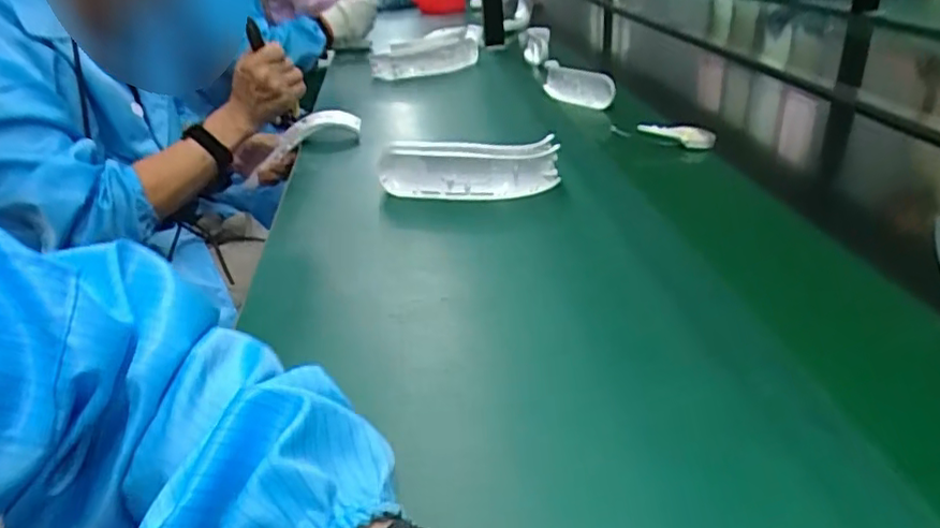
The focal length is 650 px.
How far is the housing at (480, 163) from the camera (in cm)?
71.0
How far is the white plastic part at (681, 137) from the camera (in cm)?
82.8
